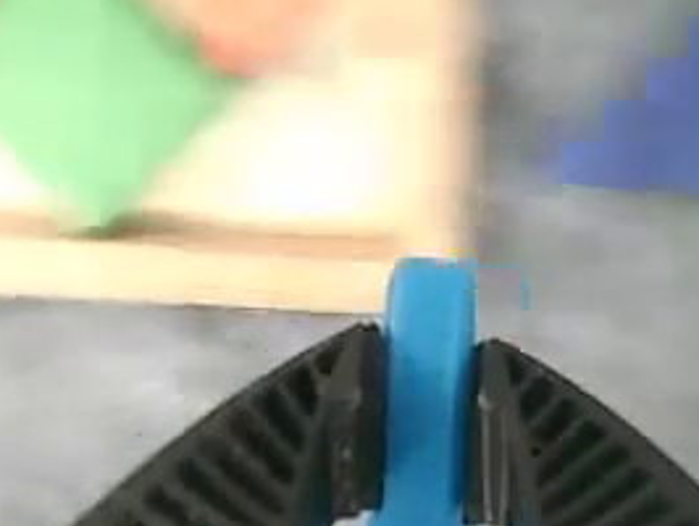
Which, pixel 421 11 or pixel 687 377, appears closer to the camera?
pixel 421 11

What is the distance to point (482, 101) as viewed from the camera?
18.7 centimetres

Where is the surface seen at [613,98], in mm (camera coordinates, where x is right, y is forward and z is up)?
(42, 184, 26)

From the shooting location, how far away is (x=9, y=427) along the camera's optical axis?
0.219 metres

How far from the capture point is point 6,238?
195 millimetres

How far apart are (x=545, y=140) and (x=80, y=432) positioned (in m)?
0.096

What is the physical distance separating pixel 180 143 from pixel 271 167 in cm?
1.6

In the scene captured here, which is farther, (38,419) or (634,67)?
(38,419)

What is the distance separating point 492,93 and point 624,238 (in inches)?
1.29

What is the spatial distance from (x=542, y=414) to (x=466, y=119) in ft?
0.257

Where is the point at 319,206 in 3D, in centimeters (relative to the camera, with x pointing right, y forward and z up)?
(-0.5, 19.4, 0.9)

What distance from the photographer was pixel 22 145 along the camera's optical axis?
186 millimetres

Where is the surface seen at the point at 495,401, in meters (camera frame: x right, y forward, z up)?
(0.015, 0.122, -0.014)

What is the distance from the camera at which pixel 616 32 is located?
181 mm

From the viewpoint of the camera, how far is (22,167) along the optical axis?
7.40 inches

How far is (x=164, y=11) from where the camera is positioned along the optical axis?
0.176 m

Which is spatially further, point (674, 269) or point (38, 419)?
point (38, 419)

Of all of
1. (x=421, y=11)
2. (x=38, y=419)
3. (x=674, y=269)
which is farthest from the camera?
(x=38, y=419)

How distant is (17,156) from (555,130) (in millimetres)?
83

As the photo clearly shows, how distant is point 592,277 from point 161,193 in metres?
0.072

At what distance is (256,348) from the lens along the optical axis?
207 millimetres

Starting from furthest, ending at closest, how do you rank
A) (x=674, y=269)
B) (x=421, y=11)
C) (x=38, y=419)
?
(x=38, y=419) > (x=674, y=269) > (x=421, y=11)

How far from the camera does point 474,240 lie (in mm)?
197
